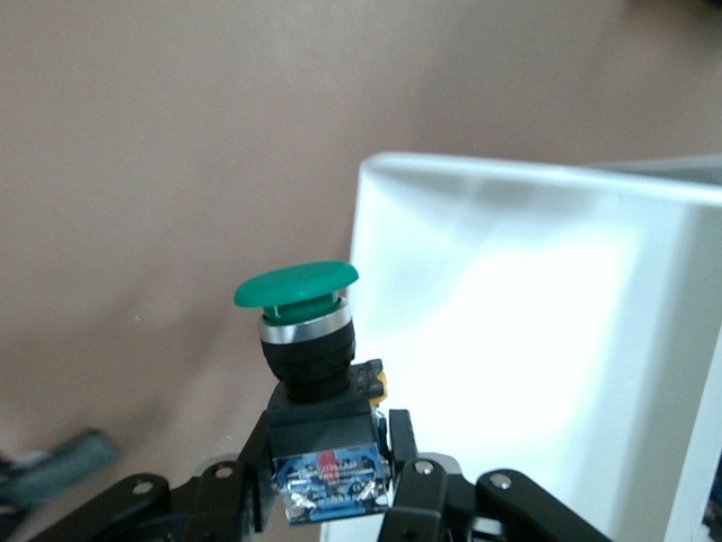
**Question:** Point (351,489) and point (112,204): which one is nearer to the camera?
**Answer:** point (351,489)

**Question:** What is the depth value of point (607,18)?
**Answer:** approx. 28.2 centimeters

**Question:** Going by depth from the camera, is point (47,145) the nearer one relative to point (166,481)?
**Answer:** no

